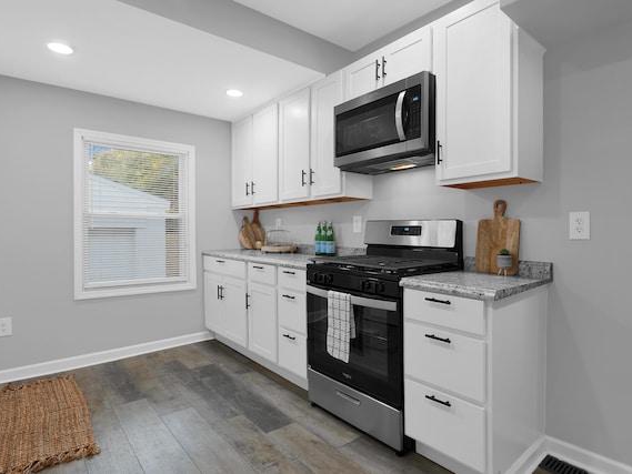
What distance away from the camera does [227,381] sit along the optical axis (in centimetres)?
287

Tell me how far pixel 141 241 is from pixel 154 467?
7.43 ft

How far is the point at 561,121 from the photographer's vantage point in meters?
1.88

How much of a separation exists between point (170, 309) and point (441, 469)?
2.85 metres

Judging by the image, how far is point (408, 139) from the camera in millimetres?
2137

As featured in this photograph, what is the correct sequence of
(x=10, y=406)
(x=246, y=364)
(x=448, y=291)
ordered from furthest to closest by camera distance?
(x=246, y=364) → (x=10, y=406) → (x=448, y=291)

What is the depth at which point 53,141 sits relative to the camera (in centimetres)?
315

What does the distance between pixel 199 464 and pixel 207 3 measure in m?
2.54

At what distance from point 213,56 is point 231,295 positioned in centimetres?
194

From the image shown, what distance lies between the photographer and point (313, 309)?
8.03 feet

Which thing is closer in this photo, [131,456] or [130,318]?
[131,456]

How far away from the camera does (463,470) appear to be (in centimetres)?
174

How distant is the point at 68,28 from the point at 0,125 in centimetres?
125

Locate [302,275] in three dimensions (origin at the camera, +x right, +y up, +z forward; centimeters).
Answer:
(-9, -26, 256)

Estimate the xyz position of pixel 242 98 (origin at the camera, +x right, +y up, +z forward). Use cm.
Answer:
(-64, 122, 337)

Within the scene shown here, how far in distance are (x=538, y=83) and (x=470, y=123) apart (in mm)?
386

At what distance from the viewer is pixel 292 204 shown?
357cm

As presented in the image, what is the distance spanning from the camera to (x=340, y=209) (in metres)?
3.20

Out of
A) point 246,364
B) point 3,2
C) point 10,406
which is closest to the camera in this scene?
point 3,2

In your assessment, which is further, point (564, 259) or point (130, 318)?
point (130, 318)

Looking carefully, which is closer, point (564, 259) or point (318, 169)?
point (564, 259)

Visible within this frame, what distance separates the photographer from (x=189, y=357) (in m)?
3.41

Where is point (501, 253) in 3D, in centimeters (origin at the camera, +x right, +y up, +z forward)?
(98, -9, 198)
